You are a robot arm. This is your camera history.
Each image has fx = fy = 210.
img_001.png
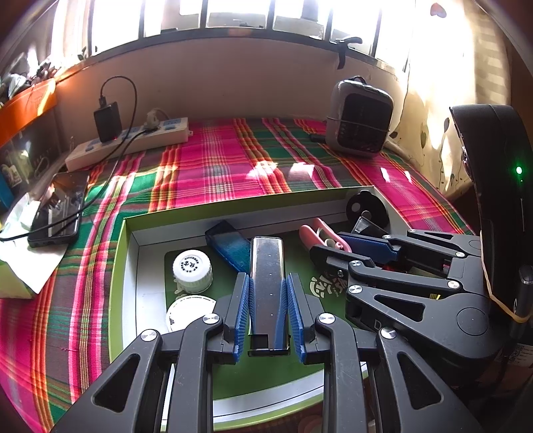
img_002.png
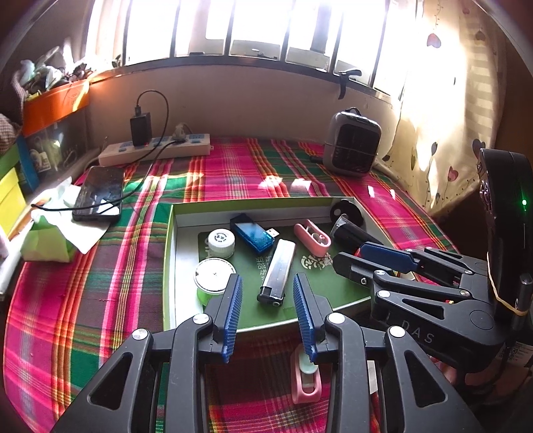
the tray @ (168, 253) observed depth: 169mm
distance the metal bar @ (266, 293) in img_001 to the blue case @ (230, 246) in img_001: 53mm
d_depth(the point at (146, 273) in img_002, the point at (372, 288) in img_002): 75mm
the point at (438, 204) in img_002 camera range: 462mm
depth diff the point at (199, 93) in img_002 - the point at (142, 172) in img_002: 89mm
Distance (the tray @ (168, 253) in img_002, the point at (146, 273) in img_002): 42mm
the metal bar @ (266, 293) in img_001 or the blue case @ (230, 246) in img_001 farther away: The blue case
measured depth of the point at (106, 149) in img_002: 336mm
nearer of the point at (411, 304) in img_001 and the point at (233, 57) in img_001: The point at (411, 304) in img_001
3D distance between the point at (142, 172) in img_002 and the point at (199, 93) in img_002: 253mm
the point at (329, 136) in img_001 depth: 318mm
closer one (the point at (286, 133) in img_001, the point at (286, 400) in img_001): The point at (286, 400) in img_001
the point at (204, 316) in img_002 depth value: 78mm
